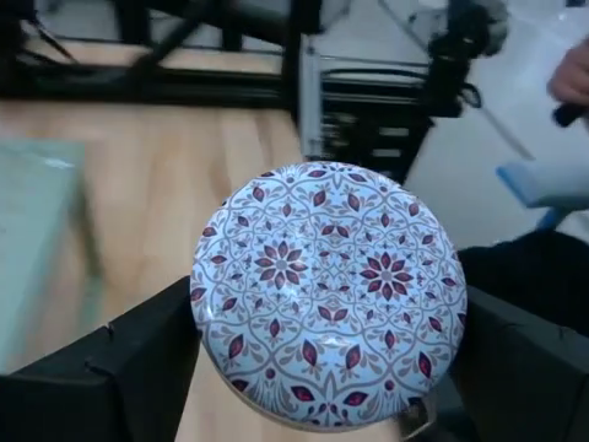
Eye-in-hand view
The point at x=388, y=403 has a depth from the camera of 3 inches.
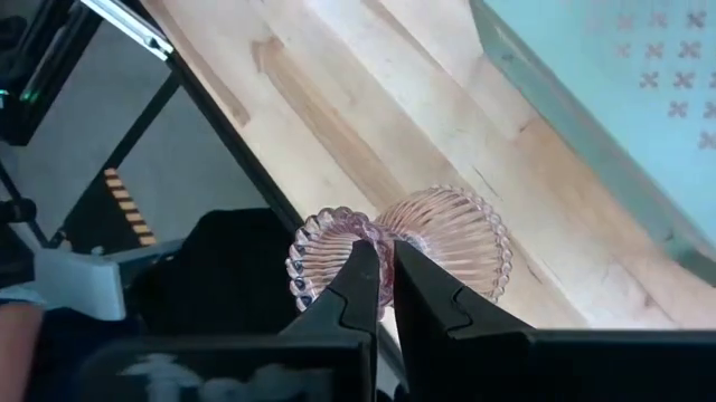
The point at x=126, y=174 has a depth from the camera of 64 inches.
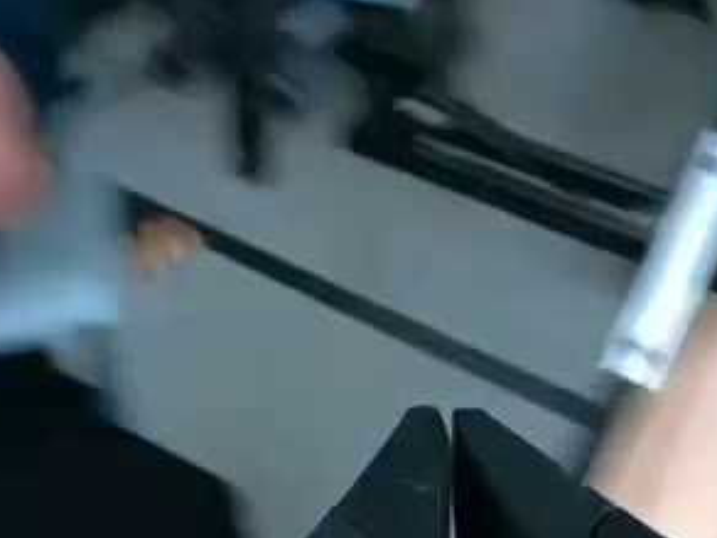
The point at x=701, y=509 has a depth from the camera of 15 inches.
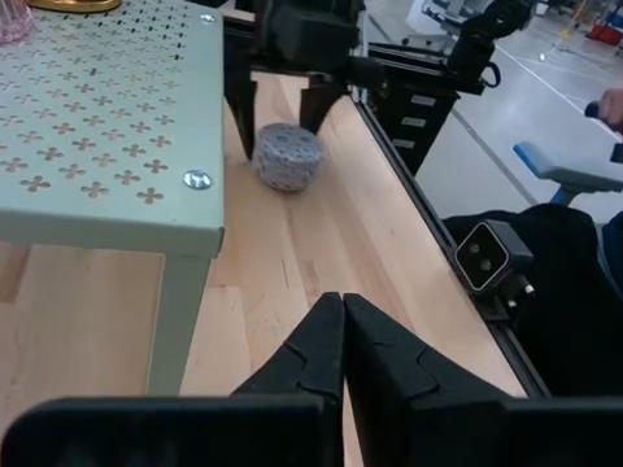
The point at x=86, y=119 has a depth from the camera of 6 inches.
